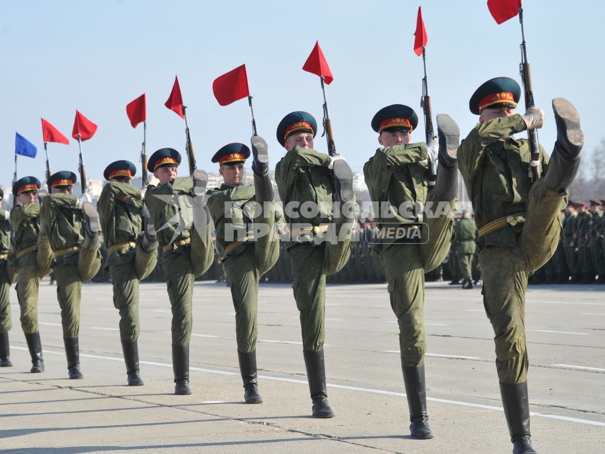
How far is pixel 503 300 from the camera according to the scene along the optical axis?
5.66 metres

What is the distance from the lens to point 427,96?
753 centimetres

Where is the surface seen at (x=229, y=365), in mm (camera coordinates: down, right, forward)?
(1670, -882, 11143)

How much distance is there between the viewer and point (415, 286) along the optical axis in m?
6.46

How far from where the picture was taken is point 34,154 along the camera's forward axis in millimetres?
14206

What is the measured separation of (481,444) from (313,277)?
6.58ft

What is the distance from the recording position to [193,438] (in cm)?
665

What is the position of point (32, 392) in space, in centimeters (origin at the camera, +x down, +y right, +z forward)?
(169, -275, 939)

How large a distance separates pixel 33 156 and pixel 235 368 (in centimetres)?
555

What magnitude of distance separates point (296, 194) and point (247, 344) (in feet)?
5.56

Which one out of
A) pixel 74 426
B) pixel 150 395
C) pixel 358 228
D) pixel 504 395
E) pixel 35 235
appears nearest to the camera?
pixel 504 395

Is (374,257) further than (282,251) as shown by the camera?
No

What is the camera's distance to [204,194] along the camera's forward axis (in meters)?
9.02

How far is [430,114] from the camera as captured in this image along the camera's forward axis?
7.39 m

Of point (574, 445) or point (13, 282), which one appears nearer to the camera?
point (574, 445)

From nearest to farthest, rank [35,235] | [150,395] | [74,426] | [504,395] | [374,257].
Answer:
[504,395], [74,426], [150,395], [35,235], [374,257]

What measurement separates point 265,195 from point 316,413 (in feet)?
6.12

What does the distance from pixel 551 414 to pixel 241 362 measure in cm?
280

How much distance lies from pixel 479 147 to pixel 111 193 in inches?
210

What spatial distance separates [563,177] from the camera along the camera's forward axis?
5176 millimetres

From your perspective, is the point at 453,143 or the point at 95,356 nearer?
the point at 453,143

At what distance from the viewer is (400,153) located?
658cm

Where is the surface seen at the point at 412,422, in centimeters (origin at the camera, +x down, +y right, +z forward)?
(136, 77, 641)
